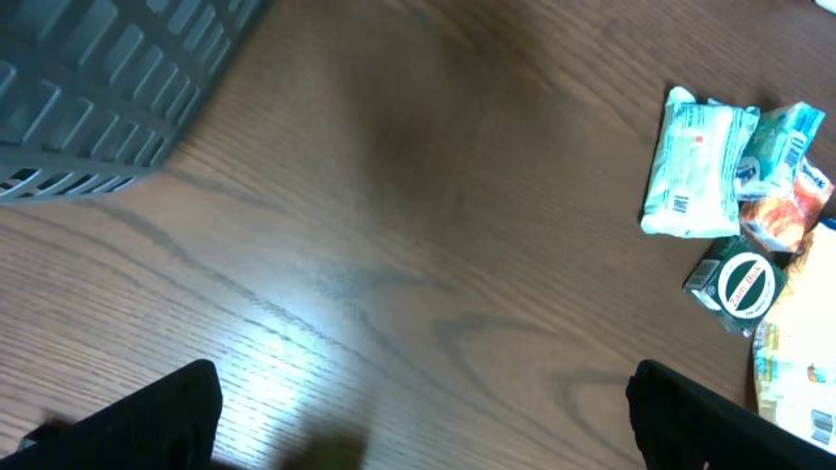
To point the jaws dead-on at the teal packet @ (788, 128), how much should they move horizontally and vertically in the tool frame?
right 28.9 cm and up 0.3 cm

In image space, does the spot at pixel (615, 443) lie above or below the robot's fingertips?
below

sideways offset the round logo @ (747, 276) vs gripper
right 27.7 cm

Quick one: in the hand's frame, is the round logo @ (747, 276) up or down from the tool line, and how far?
down 11.5 cm

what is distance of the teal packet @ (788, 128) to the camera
around 33.0 cm

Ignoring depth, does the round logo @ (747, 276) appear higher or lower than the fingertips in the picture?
higher

